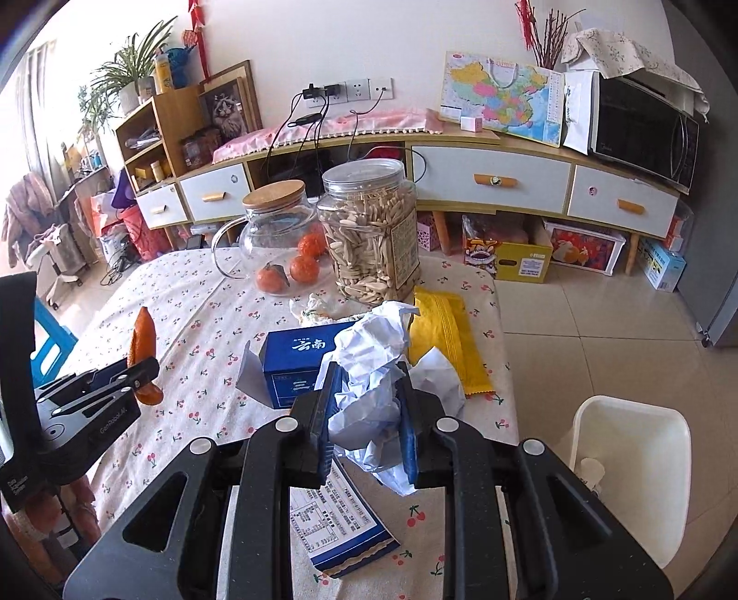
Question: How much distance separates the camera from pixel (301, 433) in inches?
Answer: 3 in

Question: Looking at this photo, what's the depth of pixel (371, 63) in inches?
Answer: 30 in

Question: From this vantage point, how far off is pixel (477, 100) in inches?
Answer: 28 in

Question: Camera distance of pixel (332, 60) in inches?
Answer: 30 in

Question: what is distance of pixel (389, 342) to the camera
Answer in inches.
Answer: 4 in

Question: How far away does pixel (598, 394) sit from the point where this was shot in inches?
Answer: 19 in

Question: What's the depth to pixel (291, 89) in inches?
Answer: 34 in

